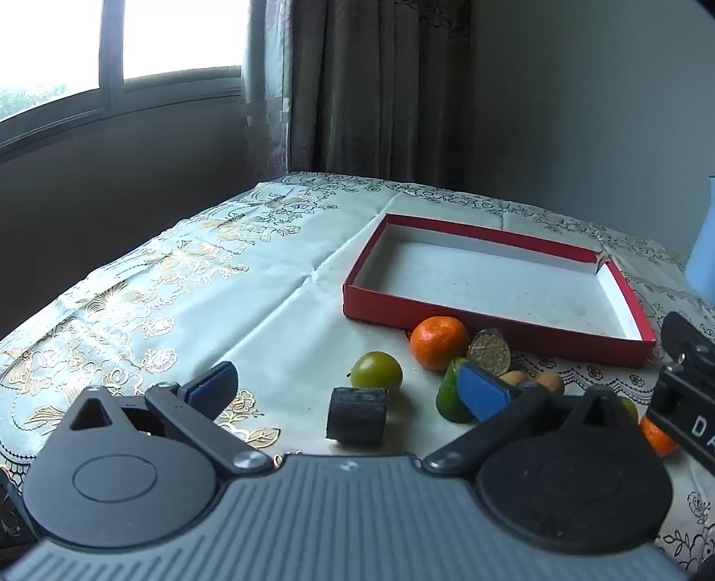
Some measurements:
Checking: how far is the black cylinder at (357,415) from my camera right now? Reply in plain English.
I'd estimate 17.8 cm.
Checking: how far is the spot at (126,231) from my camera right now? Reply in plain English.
I'd estimate 73.4 cm.
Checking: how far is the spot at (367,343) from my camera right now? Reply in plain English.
I'd estimate 27.7 cm.
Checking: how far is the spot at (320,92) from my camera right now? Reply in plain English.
I'd estimate 74.9 cm.
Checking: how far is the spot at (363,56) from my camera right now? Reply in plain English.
I'd estimate 77.2 cm.
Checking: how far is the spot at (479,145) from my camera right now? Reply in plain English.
I'd estimate 123.3 cm.
